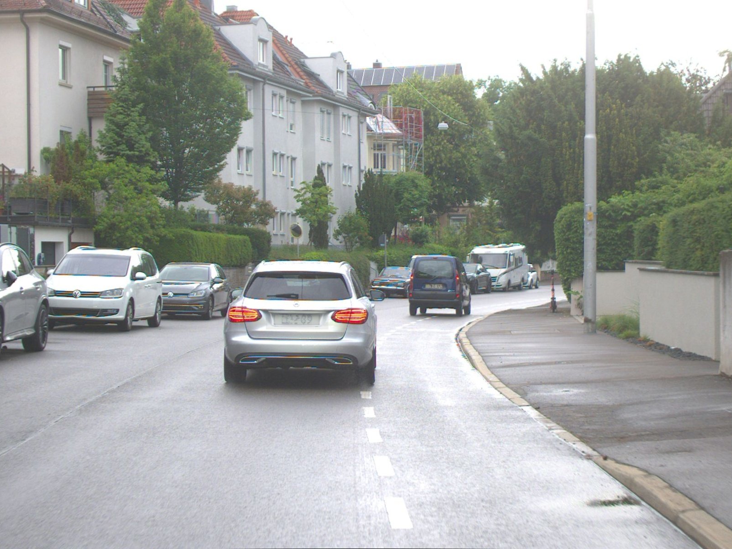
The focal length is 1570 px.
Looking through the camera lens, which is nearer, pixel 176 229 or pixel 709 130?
pixel 709 130

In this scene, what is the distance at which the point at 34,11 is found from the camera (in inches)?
2101

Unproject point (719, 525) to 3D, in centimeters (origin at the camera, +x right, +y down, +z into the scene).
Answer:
(180, 127, 799)

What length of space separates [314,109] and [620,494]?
2796 inches

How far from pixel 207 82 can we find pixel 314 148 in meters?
23.8

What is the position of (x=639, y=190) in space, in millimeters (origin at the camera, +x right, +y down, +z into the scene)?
(7622, -2346, 43778)

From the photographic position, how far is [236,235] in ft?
190

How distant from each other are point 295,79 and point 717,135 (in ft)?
89.8

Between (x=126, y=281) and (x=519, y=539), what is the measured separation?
76.7ft

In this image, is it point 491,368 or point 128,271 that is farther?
point 128,271

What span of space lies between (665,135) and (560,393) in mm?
37291

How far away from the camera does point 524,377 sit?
61.8 ft

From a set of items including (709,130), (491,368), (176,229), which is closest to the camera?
(491,368)

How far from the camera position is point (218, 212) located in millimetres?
67537

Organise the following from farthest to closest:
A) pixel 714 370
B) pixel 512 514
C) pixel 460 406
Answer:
1. pixel 714 370
2. pixel 460 406
3. pixel 512 514

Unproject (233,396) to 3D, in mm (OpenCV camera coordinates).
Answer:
(-1354, 1244, 16018)

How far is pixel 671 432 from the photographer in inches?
508

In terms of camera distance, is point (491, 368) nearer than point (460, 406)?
No

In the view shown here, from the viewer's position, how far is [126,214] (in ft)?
167

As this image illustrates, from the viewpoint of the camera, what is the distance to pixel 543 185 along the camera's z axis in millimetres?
51700

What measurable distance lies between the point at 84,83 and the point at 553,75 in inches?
662

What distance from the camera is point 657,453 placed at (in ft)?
37.2

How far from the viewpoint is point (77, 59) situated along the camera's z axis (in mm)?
56645
